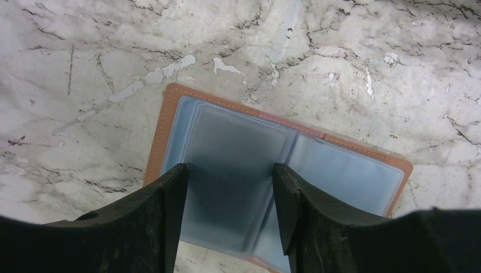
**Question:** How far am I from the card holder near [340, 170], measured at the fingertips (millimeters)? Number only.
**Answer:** 68

